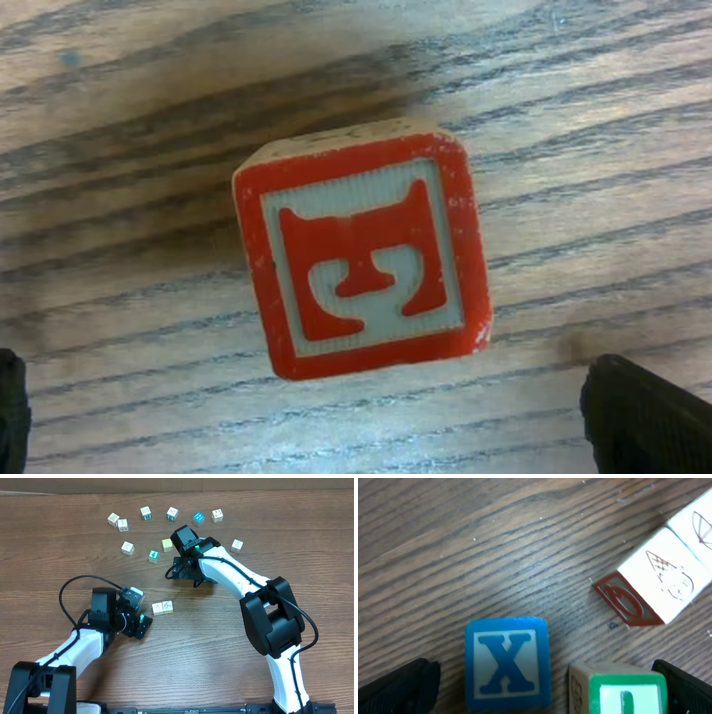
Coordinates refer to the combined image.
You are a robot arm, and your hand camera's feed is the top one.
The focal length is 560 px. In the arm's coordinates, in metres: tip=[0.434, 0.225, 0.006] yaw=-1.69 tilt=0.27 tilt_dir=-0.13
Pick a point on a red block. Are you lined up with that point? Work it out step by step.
Red block: at (364, 253)
Where the gripper would land: (317, 351)
Gap right in the image ≈ 0.007 m
Gap up in the image ≈ 0.029 m
Image right, in the arm's axes = (cos(yaw), sin(yaw)) = (cos(-1.69), sin(-1.69)) = (-0.119, -0.993)
Image up, in the arm's axes = (-sin(yaw), cos(yaw)) = (0.993, -0.119)
Move = gap right · image right + gap up · image up = 0.007 · (-0.119, -0.993) + 0.029 · (0.993, -0.119) = (0.028, -0.010) m
Goal = tip + move = (0.434, 0.225) + (0.028, -0.010) = (0.462, 0.215) m
Distance to move = √(0.028² + (-0.010)²) = 0.030 m
Lined up (within 0.02 m)? 0.030 ≥ 0.02, so no
